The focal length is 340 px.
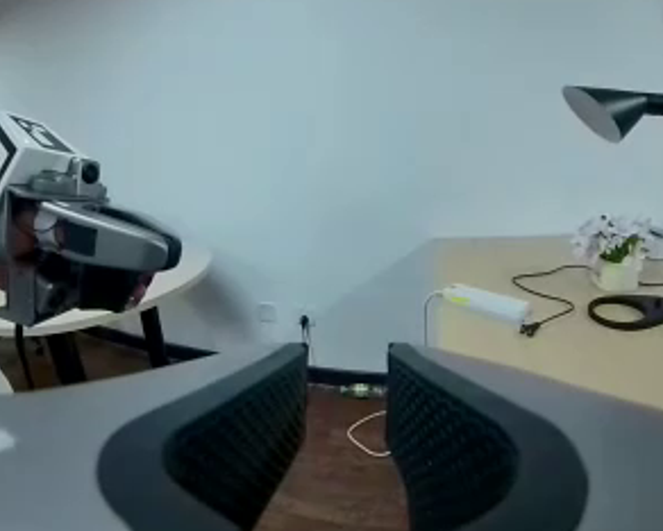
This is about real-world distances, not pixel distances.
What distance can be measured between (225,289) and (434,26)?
4.988ft

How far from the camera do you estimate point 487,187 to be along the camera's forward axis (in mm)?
1215

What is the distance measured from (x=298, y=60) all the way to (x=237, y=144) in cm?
46.0

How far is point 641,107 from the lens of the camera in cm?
45.1

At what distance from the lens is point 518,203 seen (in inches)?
47.40

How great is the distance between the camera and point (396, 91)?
1180mm

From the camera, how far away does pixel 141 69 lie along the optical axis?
143.1 centimetres

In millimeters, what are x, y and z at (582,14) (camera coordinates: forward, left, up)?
(885, -976, 905)

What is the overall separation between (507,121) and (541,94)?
0.17 metres

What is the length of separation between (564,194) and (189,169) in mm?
1648

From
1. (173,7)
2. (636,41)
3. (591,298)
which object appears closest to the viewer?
(591,298)

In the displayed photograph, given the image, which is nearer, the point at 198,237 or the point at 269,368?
the point at 269,368

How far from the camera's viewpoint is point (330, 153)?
1.33 metres

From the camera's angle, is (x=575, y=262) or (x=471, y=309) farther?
(x=575, y=262)

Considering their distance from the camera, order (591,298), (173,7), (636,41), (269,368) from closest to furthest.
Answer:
1. (269,368)
2. (591,298)
3. (636,41)
4. (173,7)

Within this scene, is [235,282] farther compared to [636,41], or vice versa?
[235,282]

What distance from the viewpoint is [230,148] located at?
1.44 m

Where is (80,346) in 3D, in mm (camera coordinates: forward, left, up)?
(2127, 1699, -625)

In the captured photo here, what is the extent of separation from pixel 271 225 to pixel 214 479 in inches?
57.85

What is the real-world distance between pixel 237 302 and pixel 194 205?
1.715 ft

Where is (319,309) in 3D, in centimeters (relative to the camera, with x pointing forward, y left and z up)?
(158.9, 5.7, -20.2)

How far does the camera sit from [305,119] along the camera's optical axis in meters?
1.31

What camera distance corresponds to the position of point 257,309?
168.8 centimetres
